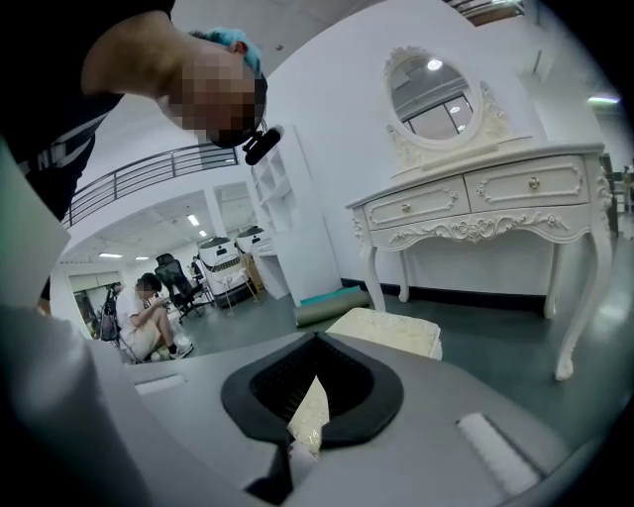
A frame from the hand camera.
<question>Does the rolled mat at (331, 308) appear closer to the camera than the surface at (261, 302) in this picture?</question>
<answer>Yes.</answer>
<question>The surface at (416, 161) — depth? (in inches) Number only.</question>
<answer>25</answer>
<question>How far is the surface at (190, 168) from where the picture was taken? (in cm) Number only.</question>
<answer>240</answer>
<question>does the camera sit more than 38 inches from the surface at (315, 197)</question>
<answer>Yes.</answer>
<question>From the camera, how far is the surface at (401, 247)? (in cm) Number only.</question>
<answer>52</answer>
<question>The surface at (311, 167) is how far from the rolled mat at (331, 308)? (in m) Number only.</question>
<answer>1.25</answer>
